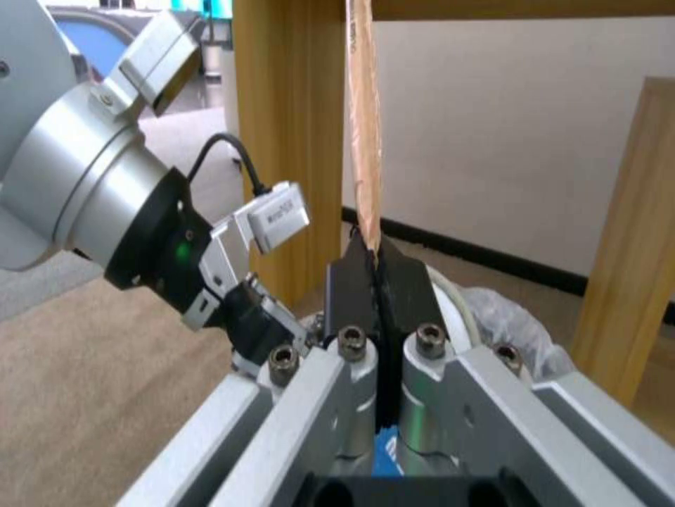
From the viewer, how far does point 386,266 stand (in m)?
0.125
